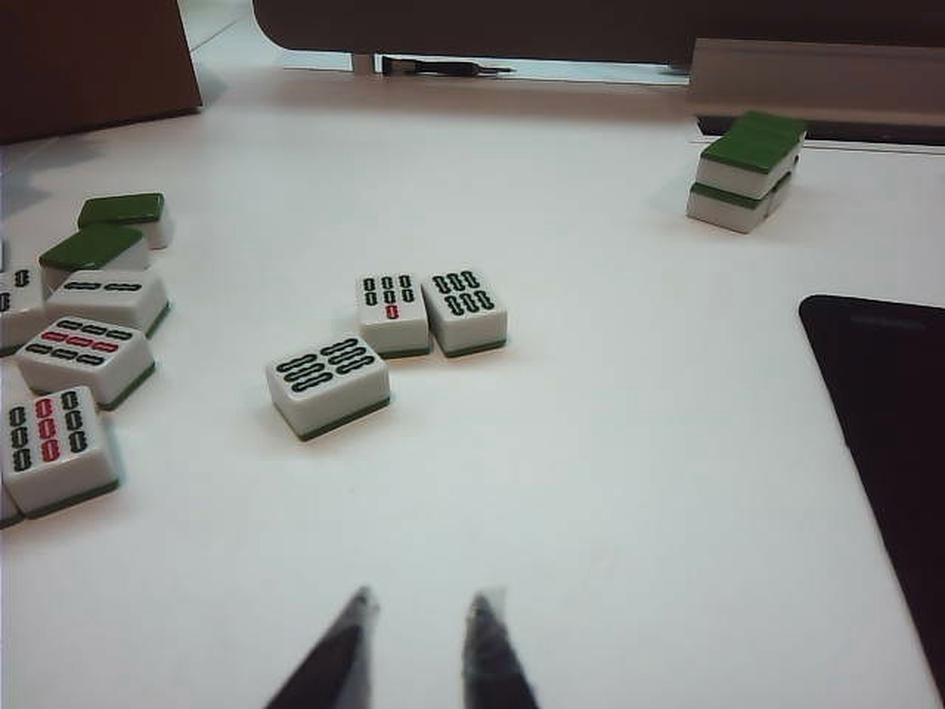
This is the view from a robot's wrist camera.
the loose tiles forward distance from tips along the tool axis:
0.221 m
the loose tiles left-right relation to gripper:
left
